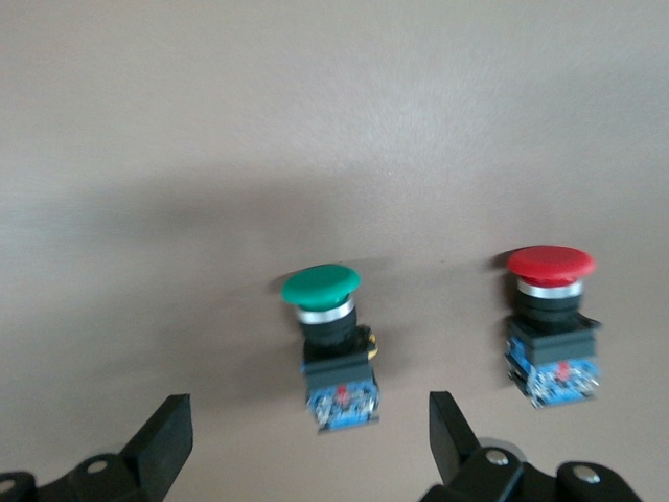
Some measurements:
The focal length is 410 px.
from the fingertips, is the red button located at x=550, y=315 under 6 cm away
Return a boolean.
False
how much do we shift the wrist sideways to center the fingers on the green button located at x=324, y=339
Best guess: 0.5 cm right.
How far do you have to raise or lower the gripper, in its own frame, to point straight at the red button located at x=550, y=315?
It's 2.6 cm up.
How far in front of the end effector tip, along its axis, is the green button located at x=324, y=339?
2.8 cm ahead.
